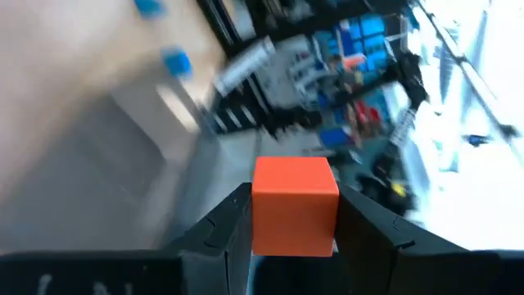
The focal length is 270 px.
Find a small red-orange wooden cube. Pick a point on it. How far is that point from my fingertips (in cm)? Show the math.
Where the fingertips would meet: pixel (288, 196), depth ~ 11.0 cm
Small red-orange wooden cube: pixel (295, 204), depth ~ 8.8 cm
Ahead = object depth - fingertip depth = 8.8 - 11.0 = -2.2 cm
Right of the fingertips ~ 0.0 cm
Down from the fingertips ~ -0.1 cm
Total distance = sqrt(ahead**2 + right**2 + down**2) = sqrt((-2.2)**2 + 0.0**2 + (-0.1)**2) = 2.2 cm
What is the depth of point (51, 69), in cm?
23.2
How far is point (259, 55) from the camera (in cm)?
54.2
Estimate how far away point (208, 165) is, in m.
0.426
